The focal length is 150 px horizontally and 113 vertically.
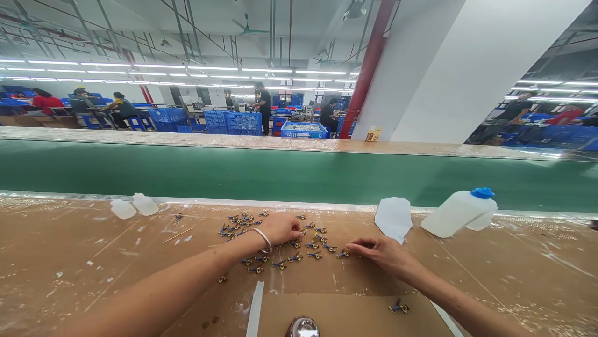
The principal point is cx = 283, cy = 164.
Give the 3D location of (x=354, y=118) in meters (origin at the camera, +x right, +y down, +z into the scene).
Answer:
(0.980, -0.847, 2.013)

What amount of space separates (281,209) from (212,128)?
4.138 meters

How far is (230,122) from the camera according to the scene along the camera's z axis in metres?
3.209

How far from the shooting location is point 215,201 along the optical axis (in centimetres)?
46.7

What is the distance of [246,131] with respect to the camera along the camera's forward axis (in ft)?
11.018

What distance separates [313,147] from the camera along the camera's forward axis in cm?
112.9

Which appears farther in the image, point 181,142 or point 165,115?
point 165,115

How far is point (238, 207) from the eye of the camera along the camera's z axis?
0.444m

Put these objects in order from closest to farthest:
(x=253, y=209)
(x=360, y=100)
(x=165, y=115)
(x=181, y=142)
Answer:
1. (x=253, y=209)
2. (x=181, y=142)
3. (x=360, y=100)
4. (x=165, y=115)

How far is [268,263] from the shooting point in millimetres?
292

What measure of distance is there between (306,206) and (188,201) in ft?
1.240

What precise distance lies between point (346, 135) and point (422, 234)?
201.5 centimetres

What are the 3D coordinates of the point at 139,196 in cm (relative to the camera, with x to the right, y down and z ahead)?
(-37.6, 11.1, 38.2)

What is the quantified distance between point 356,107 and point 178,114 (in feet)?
14.308

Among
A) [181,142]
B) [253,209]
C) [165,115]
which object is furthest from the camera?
[165,115]

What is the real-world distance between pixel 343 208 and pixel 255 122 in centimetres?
319.5

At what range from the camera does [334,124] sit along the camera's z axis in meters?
4.138

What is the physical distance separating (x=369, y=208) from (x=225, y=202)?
458mm

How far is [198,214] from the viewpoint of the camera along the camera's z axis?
0.414m

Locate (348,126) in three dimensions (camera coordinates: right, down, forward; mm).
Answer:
(932, -716, 2079)

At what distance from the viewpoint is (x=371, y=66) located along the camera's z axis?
62.57 inches
